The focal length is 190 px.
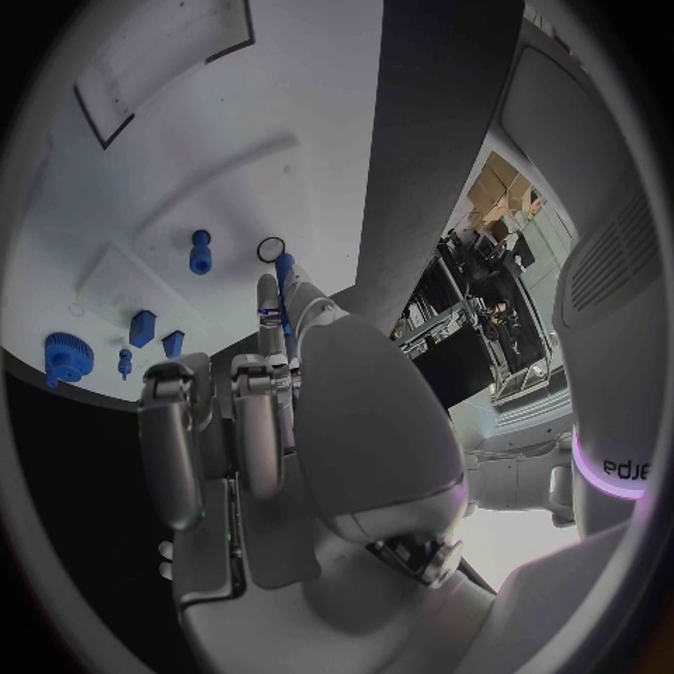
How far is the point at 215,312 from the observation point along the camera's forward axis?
0.16 meters

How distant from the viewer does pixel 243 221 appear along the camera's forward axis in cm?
10.7

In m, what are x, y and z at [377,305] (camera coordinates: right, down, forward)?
(0.085, -0.048, 0.350)

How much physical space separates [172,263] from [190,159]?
60mm

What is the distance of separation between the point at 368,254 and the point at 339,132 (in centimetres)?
13.2

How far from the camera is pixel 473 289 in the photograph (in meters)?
2.35

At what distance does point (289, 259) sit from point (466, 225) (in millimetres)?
3017

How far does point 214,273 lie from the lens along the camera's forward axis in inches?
4.94

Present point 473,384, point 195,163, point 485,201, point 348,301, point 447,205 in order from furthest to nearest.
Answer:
point 485,201 → point 473,384 → point 348,301 → point 447,205 → point 195,163

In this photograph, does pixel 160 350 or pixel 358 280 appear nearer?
pixel 160 350

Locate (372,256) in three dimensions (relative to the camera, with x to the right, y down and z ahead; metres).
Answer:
(0.049, -0.078, 0.219)

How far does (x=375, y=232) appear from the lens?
18.7 cm

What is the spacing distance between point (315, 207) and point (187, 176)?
0.09 meters

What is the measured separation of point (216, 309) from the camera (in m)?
0.16

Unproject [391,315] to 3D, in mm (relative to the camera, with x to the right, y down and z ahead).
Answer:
(142, -42, 441)

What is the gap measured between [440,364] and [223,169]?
4.570 feet

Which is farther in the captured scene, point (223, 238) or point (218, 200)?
point (223, 238)

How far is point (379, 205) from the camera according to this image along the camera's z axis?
6.17 inches

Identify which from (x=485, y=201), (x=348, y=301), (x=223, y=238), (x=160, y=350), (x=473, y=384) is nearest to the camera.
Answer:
(x=223, y=238)

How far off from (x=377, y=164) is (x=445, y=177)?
9.7 centimetres

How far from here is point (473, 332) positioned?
1.02 m

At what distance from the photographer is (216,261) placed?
11.9 cm

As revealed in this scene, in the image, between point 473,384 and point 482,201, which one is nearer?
point 473,384
